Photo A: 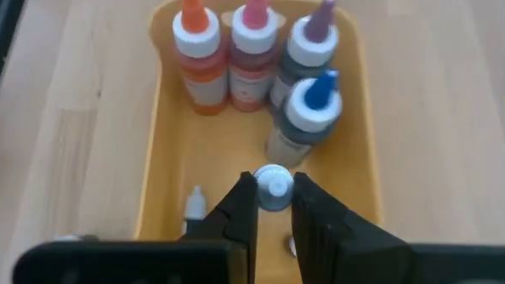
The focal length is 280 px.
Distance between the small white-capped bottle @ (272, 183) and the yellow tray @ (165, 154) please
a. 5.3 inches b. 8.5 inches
a. 5.3 inches

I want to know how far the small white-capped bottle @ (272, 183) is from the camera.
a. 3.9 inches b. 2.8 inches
a. 3.9 inches

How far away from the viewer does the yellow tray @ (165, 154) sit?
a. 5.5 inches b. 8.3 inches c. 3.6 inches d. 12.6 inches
b. 8.3 inches

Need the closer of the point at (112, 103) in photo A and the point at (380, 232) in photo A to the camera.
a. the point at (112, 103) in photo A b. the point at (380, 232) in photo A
b. the point at (380, 232) in photo A

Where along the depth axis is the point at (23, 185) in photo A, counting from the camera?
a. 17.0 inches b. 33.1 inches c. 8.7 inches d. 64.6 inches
c. 8.7 inches

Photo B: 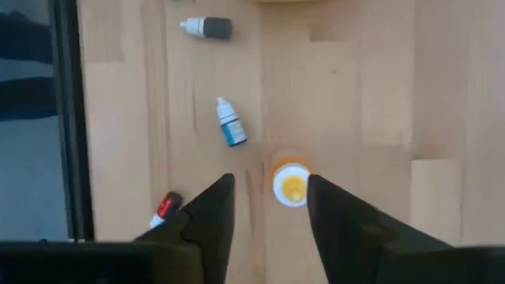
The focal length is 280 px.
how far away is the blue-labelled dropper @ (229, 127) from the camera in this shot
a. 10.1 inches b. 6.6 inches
a. 10.1 inches

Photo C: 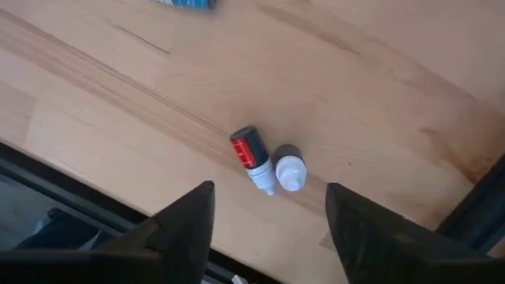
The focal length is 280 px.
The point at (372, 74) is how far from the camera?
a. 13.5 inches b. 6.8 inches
b. 6.8 inches

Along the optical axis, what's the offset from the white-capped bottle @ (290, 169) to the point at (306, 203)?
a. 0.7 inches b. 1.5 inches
b. 1.5 inches

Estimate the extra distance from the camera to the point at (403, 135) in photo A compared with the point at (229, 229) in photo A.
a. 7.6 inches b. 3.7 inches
a. 7.6 inches

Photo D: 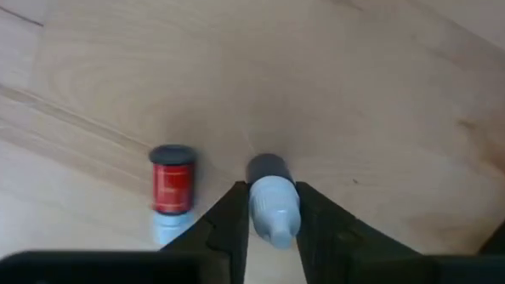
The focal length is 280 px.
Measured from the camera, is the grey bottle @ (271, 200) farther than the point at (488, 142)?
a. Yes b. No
b. No

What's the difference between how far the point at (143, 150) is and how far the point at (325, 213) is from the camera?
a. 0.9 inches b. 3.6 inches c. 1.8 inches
c. 1.8 inches

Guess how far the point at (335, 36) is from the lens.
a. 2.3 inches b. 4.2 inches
b. 4.2 inches

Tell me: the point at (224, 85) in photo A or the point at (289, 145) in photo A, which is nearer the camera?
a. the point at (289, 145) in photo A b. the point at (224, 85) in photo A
a. the point at (289, 145) in photo A

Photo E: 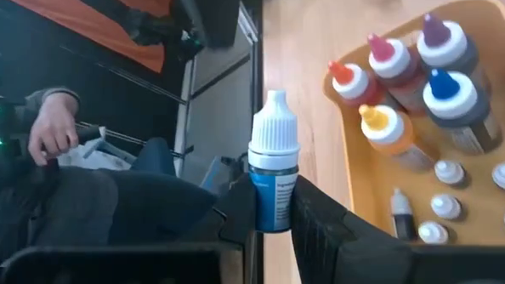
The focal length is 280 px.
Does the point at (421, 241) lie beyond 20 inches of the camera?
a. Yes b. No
b. No

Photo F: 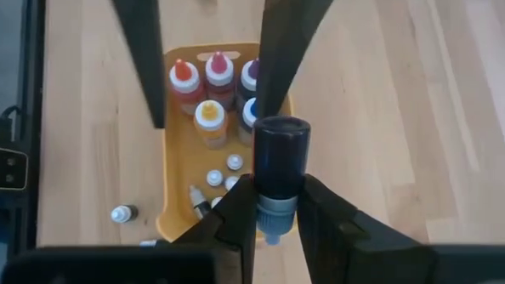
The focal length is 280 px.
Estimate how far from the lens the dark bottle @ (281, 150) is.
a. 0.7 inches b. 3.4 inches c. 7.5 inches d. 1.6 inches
b. 3.4 inches

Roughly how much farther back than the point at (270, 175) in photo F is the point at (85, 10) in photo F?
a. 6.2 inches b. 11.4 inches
b. 11.4 inches

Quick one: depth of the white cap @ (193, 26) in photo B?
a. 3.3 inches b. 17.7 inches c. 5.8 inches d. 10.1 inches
d. 10.1 inches

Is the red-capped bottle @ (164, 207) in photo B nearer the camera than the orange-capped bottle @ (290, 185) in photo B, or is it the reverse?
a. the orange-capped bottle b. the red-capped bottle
a. the orange-capped bottle

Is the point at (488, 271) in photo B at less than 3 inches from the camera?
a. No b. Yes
b. Yes

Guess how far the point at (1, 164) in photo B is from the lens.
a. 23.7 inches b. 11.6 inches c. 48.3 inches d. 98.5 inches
c. 48.3 inches

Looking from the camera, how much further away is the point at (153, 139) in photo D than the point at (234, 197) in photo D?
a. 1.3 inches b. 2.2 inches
a. 1.3 inches

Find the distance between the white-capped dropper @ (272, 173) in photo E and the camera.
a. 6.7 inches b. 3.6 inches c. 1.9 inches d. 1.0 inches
b. 3.6 inches

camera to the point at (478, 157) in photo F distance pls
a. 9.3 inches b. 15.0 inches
b. 15.0 inches

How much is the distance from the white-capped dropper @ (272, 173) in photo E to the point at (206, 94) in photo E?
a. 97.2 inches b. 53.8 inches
a. 97.2 inches

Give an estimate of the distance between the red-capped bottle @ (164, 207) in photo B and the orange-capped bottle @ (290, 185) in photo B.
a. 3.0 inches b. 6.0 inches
b. 6.0 inches

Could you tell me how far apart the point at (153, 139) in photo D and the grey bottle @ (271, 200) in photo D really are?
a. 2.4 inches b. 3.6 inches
a. 2.4 inches

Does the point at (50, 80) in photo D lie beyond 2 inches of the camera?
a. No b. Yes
b. Yes

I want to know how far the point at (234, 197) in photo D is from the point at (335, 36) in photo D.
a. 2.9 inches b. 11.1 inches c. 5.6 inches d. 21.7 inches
a. 2.9 inches

